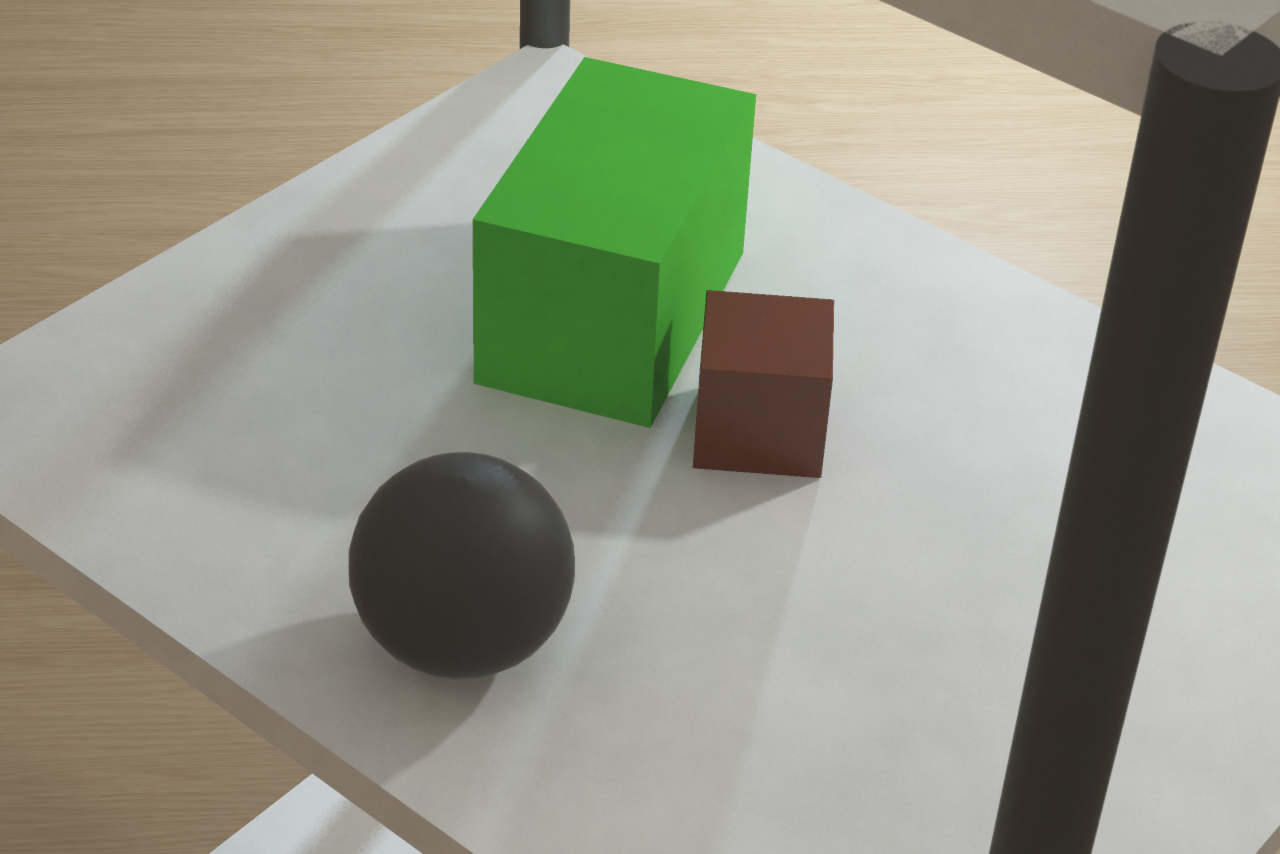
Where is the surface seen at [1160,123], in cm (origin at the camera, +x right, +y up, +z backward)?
(7.0, 4.1, -32.7)

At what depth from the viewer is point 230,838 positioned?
3.046 feet

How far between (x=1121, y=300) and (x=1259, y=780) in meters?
0.287

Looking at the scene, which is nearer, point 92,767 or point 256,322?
point 256,322

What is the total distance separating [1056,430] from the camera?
2.292 ft

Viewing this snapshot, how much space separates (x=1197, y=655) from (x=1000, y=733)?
0.062 metres

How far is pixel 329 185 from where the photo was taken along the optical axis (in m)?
0.777

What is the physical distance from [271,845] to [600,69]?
1.175 ft

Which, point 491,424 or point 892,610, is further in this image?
point 491,424

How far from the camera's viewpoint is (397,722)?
1.976 feet

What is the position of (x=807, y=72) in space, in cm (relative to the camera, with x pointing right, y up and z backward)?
(9.6, 20.4, -138.9)

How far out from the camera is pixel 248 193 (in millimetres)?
1277

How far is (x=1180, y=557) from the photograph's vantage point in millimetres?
660

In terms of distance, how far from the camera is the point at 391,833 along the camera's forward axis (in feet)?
3.062

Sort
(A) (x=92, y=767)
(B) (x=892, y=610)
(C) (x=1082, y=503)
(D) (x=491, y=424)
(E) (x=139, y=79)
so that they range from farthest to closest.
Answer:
(E) (x=139, y=79)
(A) (x=92, y=767)
(D) (x=491, y=424)
(B) (x=892, y=610)
(C) (x=1082, y=503)

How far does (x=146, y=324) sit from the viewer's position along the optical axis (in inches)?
28.31

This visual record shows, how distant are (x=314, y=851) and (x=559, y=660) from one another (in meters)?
0.337
